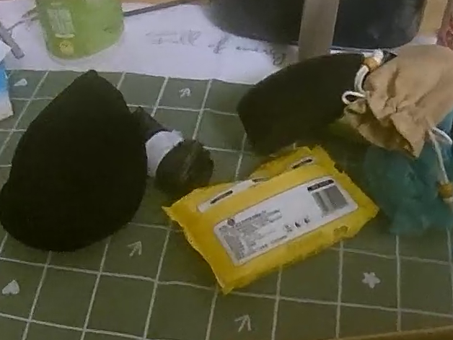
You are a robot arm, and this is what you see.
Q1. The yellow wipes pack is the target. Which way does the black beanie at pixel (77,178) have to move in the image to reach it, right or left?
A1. Right.

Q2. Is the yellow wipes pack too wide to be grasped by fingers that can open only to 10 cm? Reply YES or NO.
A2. NO.

